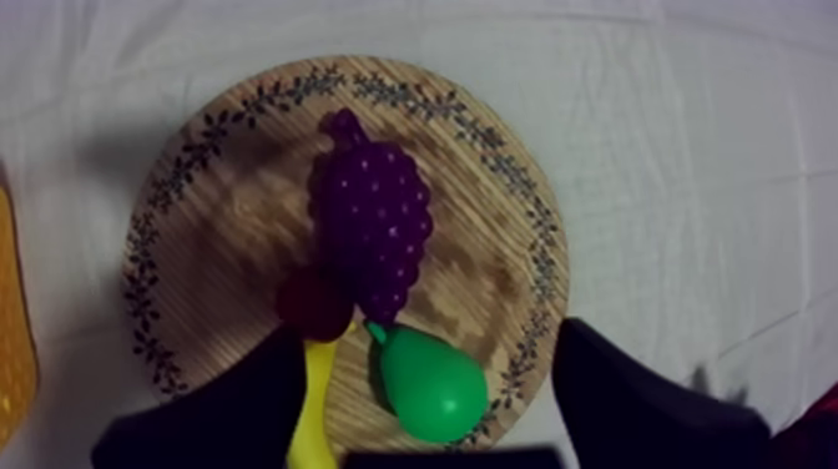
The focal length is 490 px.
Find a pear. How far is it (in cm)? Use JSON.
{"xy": [430, 386], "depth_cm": 29.6}
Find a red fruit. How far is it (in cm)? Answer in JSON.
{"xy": [314, 306], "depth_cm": 28.6}
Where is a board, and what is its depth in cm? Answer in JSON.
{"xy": [225, 212], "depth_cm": 30.8}
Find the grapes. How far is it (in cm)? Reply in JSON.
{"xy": [373, 225], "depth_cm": 28.5}
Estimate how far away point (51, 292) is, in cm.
27.7
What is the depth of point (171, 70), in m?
0.296
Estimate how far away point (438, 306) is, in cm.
35.0
